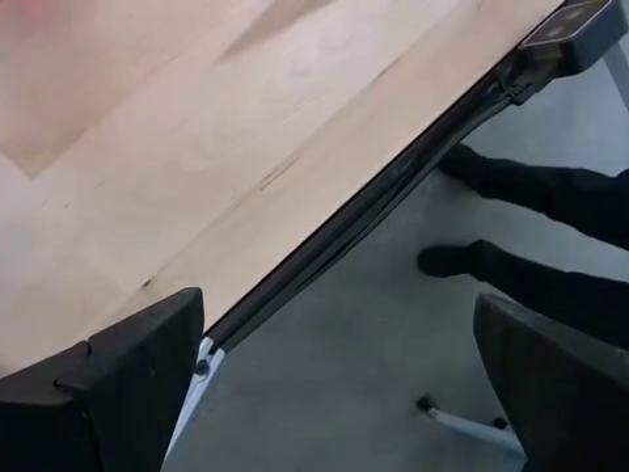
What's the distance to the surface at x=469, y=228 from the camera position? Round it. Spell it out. one hundred thirty-four centimetres
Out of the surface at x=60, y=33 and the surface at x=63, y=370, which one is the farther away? the surface at x=60, y=33
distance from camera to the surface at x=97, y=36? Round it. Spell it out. twenty-four centimetres
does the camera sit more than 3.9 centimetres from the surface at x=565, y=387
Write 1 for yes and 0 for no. 1
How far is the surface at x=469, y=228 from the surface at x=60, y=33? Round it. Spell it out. one hundred twenty-eight centimetres
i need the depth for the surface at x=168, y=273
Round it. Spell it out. twenty-eight centimetres
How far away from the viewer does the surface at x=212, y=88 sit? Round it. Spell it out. twenty-six centimetres
